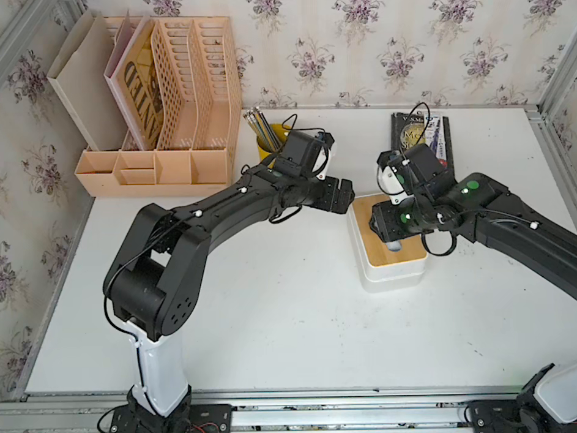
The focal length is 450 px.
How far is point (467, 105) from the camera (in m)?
1.27
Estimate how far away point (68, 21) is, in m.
1.00
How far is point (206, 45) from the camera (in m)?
1.10
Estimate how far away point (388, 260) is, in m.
0.83
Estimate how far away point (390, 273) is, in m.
0.85
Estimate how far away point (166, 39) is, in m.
1.07
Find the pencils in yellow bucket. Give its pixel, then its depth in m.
(260, 127), 0.988 m
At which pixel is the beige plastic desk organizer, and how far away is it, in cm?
(180, 77), 117.0 cm
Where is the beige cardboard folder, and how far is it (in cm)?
(78, 66), 88.8 cm
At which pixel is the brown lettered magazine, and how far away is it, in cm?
(137, 70), 95.4 cm
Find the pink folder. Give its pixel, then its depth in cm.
(130, 29), 103.7 cm
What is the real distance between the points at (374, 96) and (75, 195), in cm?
78.5
